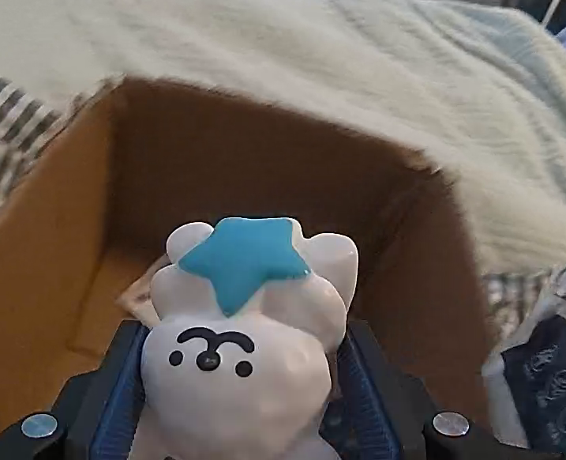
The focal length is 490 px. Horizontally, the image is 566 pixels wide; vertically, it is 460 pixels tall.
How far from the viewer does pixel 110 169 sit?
0.997 ft

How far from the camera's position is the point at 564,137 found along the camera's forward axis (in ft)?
2.026

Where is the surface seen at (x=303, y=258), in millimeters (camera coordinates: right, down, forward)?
(5, 7, 110)

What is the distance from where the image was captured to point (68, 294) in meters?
0.278

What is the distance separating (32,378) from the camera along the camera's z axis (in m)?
0.232

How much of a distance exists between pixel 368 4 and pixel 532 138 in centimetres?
32.8

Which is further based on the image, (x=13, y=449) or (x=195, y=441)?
(x=195, y=441)

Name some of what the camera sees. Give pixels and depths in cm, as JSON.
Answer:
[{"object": "open cardboard box", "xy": [40, 238], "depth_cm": 21.8}]

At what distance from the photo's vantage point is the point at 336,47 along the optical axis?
0.606 meters

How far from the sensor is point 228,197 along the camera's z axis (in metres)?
0.325

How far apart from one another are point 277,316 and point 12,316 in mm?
155

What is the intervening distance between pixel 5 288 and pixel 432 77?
1.992 ft

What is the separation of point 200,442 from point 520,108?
687 mm

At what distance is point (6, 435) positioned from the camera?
0.232 ft

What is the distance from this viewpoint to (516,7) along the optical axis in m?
2.155

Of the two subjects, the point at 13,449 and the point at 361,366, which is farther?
the point at 361,366

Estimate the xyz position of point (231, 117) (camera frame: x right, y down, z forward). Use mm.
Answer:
(-31, -68, 289)

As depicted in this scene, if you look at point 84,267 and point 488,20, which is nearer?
point 84,267
